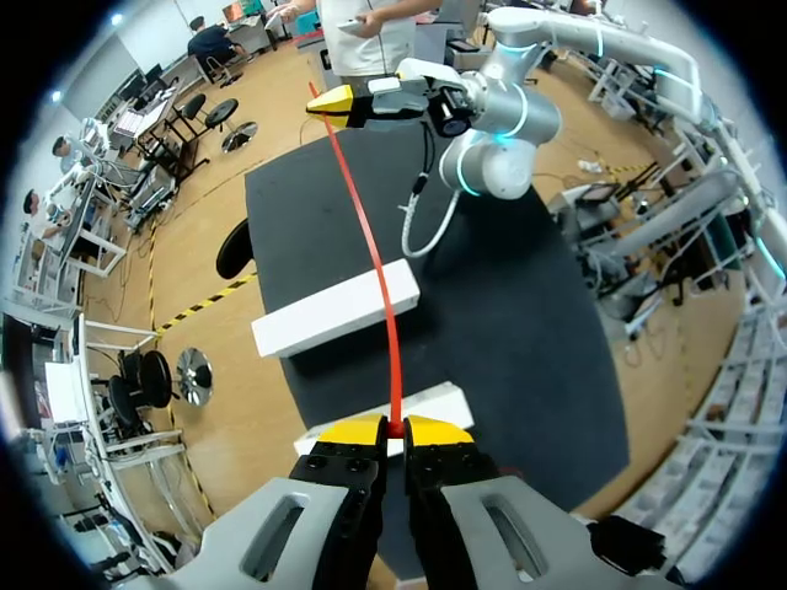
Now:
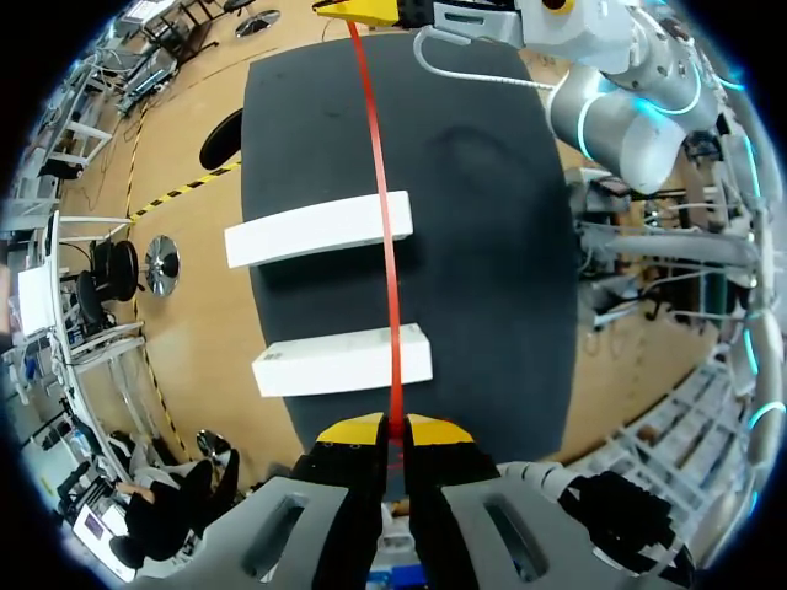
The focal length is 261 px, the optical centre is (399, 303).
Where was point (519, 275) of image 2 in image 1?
[533, 308]
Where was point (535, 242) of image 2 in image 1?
[538, 272]
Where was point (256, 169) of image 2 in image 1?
[270, 267]
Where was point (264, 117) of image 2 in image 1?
[269, 221]
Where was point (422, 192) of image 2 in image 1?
[421, 259]
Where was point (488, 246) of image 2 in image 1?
[496, 290]
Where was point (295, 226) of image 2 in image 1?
[315, 310]
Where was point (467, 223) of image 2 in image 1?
[471, 275]
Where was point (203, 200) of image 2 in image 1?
[225, 313]
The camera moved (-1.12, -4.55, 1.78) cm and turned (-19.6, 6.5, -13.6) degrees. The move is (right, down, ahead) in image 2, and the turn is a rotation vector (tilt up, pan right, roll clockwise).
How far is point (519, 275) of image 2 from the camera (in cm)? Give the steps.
Match in image 1: (533, 308)
Lens distortion: too large to triangulate
Depth ≈ 48.8 cm
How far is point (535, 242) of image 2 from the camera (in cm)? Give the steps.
Match in image 1: (538, 272)
Lens distortion: too large to triangulate
Depth ≈ 48.0 cm
